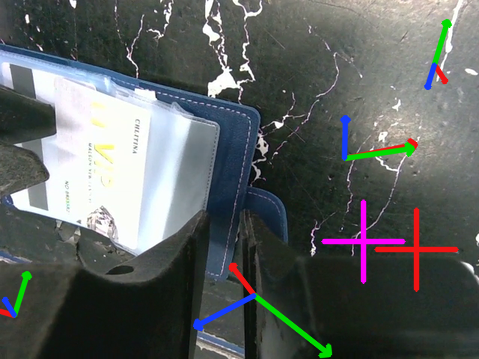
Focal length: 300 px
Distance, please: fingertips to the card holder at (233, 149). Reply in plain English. Approximately 34 mm.
